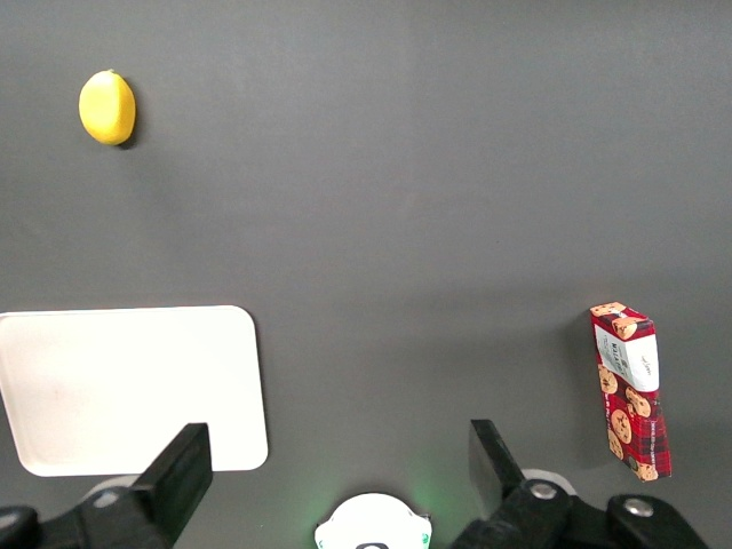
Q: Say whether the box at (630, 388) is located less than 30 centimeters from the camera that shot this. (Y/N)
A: N
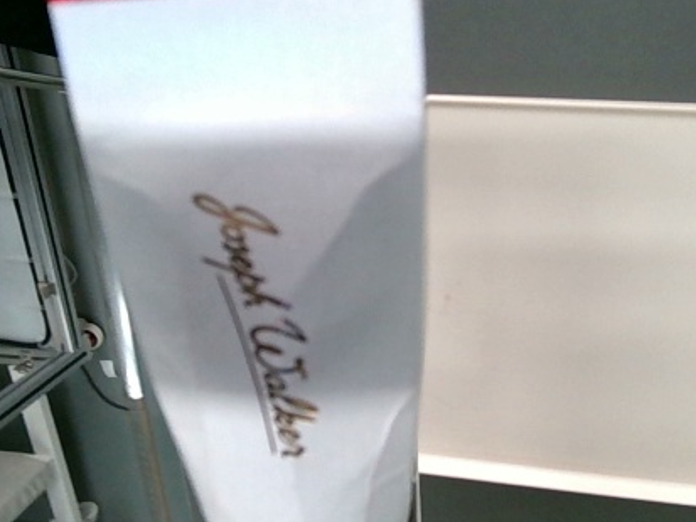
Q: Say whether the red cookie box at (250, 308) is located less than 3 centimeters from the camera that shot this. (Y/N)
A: N
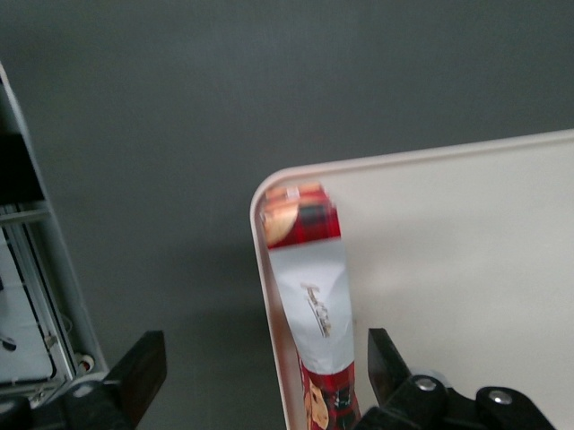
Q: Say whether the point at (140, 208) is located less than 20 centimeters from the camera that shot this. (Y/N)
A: N
